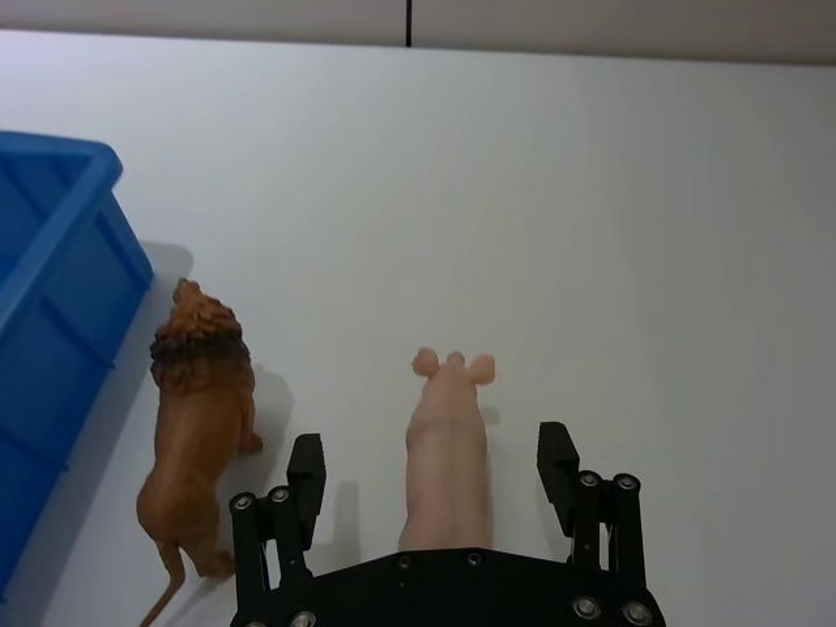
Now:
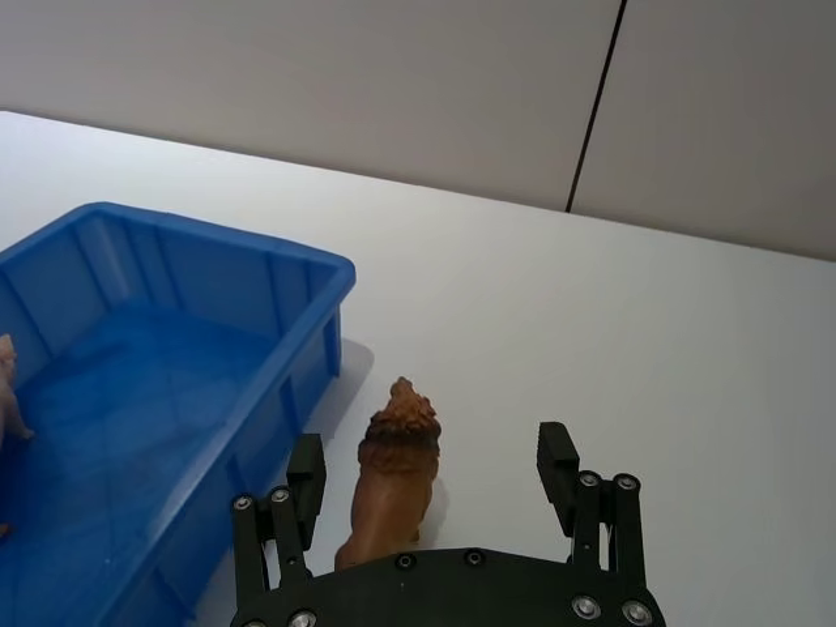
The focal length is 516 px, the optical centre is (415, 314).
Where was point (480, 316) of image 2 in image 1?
[313, 186]
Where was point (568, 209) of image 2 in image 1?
[409, 43]
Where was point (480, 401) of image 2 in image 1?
[319, 282]
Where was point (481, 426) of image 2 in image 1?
[322, 310]
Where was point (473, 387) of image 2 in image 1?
[310, 268]
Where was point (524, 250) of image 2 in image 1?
[359, 99]
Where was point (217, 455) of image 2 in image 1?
out of view
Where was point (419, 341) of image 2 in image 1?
[245, 228]
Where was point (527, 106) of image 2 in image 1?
out of view
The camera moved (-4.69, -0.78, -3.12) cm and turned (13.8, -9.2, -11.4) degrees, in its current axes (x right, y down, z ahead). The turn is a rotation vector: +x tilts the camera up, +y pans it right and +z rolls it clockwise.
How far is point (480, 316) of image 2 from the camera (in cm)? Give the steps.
Same point in image 1: (313, 186)
Lens distortion: small
With the camera's turn undone = (313, 186) rotated by (-13.8, 9.2, 11.4) degrees = (413, 305)
Shift in x = 413 - 480 = -67 px
Pixels from centre = 413 - 415 = -2 px
Depth = (focal length * move right - pixels from centre * move ahead) / shift = (516 * (-4.69) - (-2) * (-3.12)) / (-67) = (-2420.04 - 6.24) / (-67) = -2426.28 / (-67) = 36.2 cm
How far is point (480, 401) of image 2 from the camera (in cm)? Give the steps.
Same point in image 1: (319, 282)
Lens distortion: small
With the camera's turn undone = (319, 282) rotated by (-13.8, 9.2, 11.4) degrees = (398, 396)
Shift in x = 398 - 480 = -82 px
Pixels from centre = 398 - 415 = -17 px
Depth = (focal length * move right - pixels from centre * move ahead) / shift = (516 * (-4.69) - (-17) * (-3.12)) / (-82) = (-2420.04 - 53.04) / (-82) = -2473.08 / (-82) = 30.2 cm
